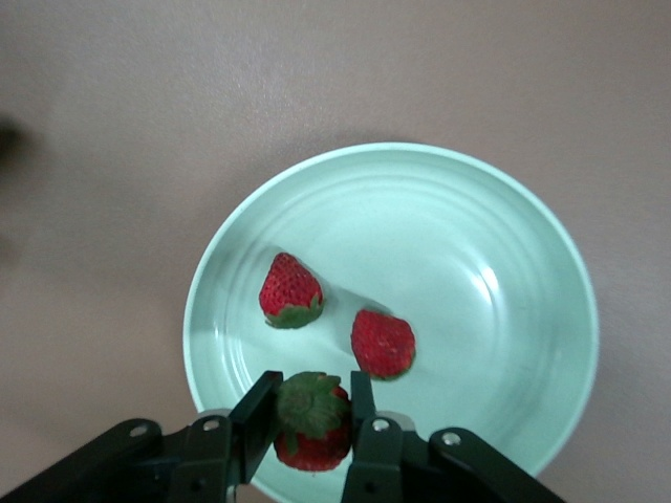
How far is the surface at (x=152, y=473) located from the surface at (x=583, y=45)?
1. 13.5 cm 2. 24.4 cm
2
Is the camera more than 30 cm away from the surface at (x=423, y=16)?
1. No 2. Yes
1
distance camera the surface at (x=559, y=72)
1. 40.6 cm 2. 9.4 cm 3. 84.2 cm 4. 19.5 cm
4
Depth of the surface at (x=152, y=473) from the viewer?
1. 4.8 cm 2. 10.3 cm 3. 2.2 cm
2
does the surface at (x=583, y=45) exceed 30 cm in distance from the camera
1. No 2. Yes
1
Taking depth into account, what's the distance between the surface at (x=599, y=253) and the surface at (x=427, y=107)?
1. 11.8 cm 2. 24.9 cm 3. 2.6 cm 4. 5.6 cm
1
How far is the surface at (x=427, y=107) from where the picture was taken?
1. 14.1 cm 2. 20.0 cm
2
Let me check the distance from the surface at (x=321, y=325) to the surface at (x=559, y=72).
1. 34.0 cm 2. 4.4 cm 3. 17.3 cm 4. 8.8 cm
3
